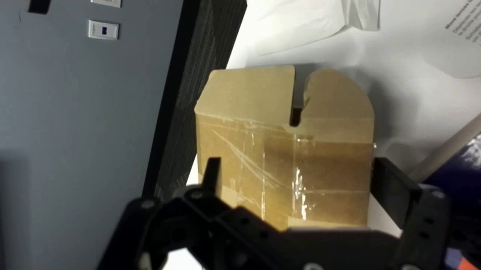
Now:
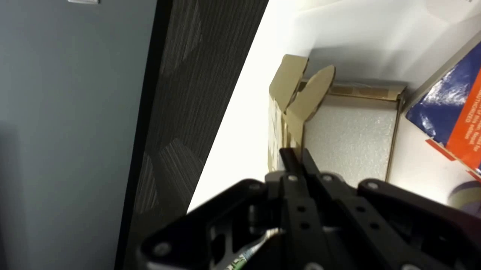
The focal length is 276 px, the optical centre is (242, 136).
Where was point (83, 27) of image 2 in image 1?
[102, 61]
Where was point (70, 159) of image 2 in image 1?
[80, 188]
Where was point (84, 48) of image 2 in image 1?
[101, 81]
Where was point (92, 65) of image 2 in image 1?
[108, 97]
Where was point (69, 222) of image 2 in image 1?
[74, 253]
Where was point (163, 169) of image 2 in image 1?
hidden
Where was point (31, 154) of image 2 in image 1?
[41, 181]
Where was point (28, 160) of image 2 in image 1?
[37, 187]
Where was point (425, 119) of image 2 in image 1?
hidden
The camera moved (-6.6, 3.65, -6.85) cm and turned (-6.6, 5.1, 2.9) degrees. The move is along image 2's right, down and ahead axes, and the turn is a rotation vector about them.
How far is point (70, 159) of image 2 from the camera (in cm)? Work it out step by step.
Match in image 1: (80, 188)
Lens distortion: small
With the camera's turn undone = (80, 188) rotated by (6.6, -5.1, -2.9) degrees = (50, 167)
Parallax in x = 50 - 70 = -20 px
Pixels from centre = 50 - 242 = -192 px
Depth = (focal length * move right - pixels from centre * move ahead) / parallax = (276 * (-6.6) - (-192) * (-6.85)) / (-20) = (-1821.6 - 1315.2) / (-20) = -3136.8 / (-20) = 156.8 cm
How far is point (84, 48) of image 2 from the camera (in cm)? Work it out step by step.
Match in image 1: (101, 81)
Lens distortion: small
With the camera's turn undone = (101, 81) rotated by (6.6, -5.1, -2.9) degrees = (60, 52)
Parallax in x = 60 - 84 = -24 px
Pixels from centre = 60 - 242 = -182 px
Depth = (focal length * move right - pixels from centre * move ahead) / parallax = (276 * (-6.6) - (-182) * (-6.85)) / (-24) = (-1821.6 - 1246.7) / (-24) = -3068.3 / (-24) = 127.8 cm
